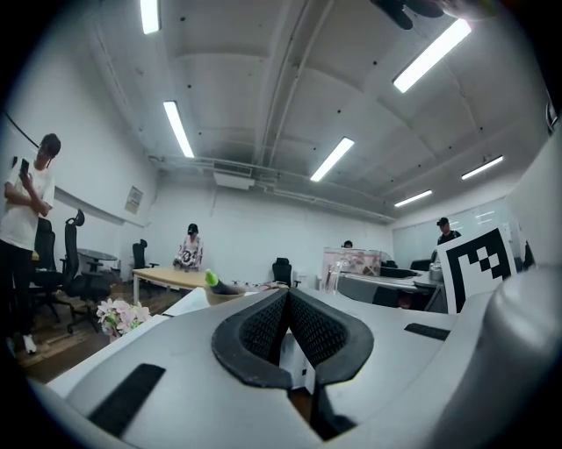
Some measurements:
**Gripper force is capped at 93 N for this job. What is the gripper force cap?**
93 N

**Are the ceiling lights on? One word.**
Yes

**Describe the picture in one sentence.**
A wide-angle view past dark gripper jaws shows a white-walled office with desks, chairs, a few people and long ceiling lights.

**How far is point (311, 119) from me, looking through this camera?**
Maybe 219cm.

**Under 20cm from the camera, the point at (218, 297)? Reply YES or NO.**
NO

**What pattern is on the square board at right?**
Black-and-white blocky marker pattern

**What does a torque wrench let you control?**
How tightly a fastener is turned

